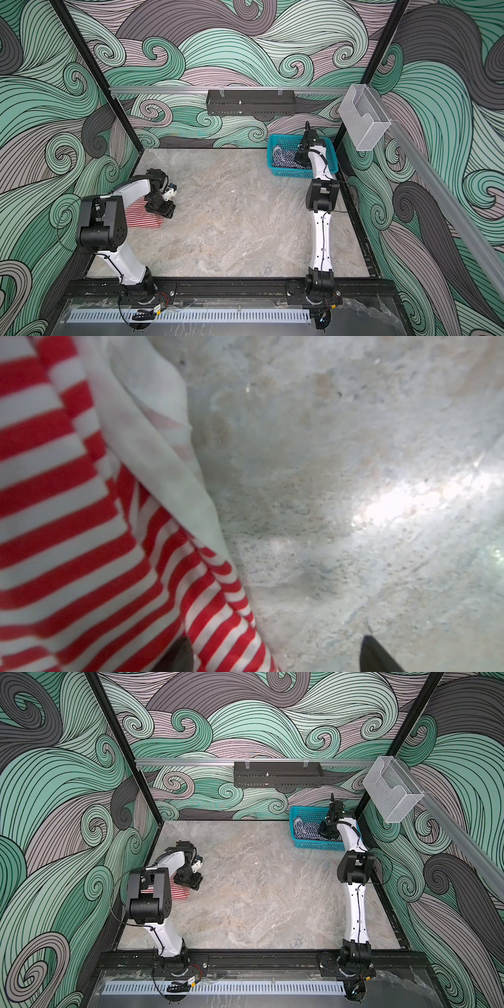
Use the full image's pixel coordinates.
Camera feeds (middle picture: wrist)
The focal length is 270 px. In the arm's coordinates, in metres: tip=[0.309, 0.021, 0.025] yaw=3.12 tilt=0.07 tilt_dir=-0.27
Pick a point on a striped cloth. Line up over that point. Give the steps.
Striped cloth: pixel (26, 501)
Spot straight below the gripper: (277, 605)
Gap right in the image ≈ -0.058 m
Gap up in the image ≈ 0.059 m
Image right, in the arm's axes = (cos(yaw), sin(yaw)) = (cos(3.12), sin(3.12)) = (-1.000, 0.022)
Image up, in the arm's axes = (-sin(yaw), cos(yaw)) = (-0.022, -1.000)
Move = gap right × image right + gap up × image up = -0.058 × (-1.000, 0.022) + 0.059 × (-0.022, -1.000) = (0.057, -0.060) m
Goal = tip + move = (0.309, 0.021) + (0.057, -0.060) = (0.366, -0.039) m
Length of the move = √(0.057² + (-0.060)²) = 0.083 m
Lined up before moving (within 0.02 m)? 0.083 ≥ 0.02, so no
